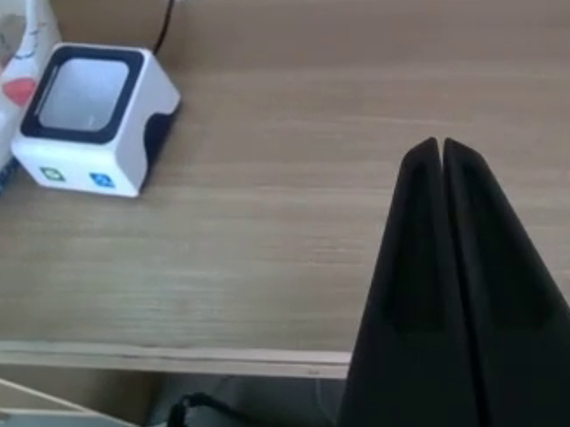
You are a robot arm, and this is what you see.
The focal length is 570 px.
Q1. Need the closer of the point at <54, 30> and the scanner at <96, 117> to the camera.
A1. the scanner at <96, 117>

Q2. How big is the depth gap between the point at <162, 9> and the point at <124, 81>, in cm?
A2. approximately 11.2 centimetres

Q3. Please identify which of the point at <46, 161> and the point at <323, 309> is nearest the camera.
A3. the point at <323, 309>

